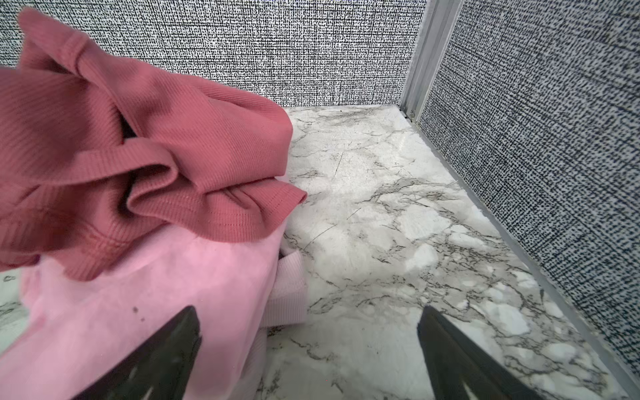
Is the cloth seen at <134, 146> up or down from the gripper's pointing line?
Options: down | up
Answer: up
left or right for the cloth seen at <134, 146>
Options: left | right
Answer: left
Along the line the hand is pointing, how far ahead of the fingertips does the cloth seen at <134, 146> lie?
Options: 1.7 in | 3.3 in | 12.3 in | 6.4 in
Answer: 1.7 in
